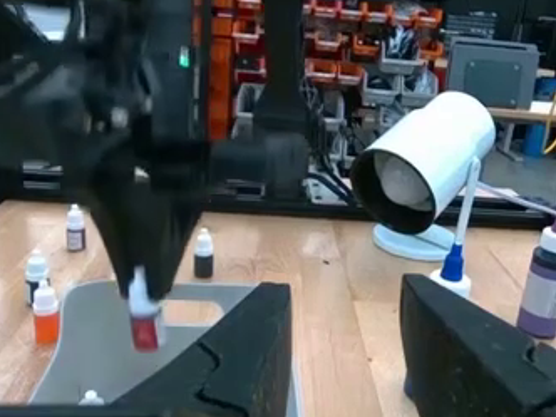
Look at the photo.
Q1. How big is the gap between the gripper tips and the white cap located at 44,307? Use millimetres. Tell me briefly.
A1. approx 344 mm

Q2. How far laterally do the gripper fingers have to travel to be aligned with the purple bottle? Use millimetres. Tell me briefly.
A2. From here, 193 mm to the right.

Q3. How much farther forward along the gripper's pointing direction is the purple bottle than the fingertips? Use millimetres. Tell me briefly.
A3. The purple bottle: 290 mm.

